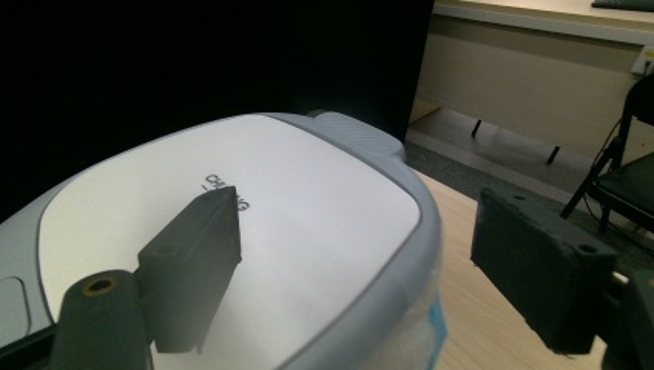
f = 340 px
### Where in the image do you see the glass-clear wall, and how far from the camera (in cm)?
I don't see the glass-clear wall anywhere in the frame.

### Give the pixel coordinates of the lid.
255,232

